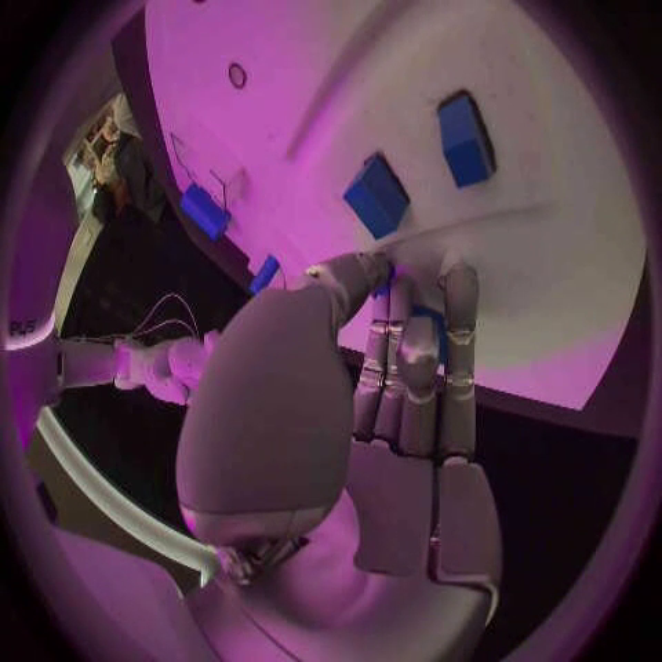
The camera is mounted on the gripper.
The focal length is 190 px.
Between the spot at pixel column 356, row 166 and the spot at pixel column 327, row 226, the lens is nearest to the spot at pixel column 356, row 166.
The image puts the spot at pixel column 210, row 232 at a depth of 0.175 metres.
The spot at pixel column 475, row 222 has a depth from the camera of 0.061 metres.
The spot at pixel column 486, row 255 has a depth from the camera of 0.069 metres.
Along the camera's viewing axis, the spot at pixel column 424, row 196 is 0.063 metres out.
